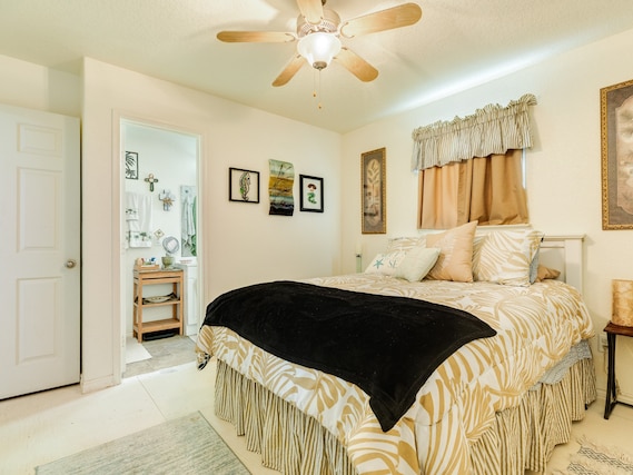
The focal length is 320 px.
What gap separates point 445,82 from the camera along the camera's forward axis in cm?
281

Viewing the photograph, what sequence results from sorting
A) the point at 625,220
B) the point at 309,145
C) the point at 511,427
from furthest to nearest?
the point at 309,145, the point at 625,220, the point at 511,427

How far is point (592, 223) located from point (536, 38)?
1.33 m

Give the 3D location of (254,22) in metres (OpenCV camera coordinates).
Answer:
(-0.40, -1.37, 2.04)

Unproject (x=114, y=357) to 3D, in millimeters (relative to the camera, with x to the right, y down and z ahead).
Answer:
(-1578, 937, 2518)

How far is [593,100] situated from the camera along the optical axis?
222 cm

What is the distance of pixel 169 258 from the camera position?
3982mm

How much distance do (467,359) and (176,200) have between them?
4.13 m

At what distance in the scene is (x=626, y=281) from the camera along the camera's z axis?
6.41ft

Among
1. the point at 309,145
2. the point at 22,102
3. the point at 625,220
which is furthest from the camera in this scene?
the point at 309,145

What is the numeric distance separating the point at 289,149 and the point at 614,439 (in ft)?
11.4

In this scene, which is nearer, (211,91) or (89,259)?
(89,259)

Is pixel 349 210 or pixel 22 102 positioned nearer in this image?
pixel 22 102

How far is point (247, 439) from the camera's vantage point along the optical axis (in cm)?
169

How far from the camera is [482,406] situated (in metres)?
1.08

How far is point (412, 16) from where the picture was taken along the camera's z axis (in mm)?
1526

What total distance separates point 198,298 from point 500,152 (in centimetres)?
293

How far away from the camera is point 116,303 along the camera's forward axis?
2.53 meters

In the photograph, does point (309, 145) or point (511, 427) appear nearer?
point (511, 427)

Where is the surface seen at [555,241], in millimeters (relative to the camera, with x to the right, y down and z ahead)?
(1771, 33, 2347)

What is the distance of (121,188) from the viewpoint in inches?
102

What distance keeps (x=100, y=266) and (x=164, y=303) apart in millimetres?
1424

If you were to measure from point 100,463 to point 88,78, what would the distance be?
2547 millimetres
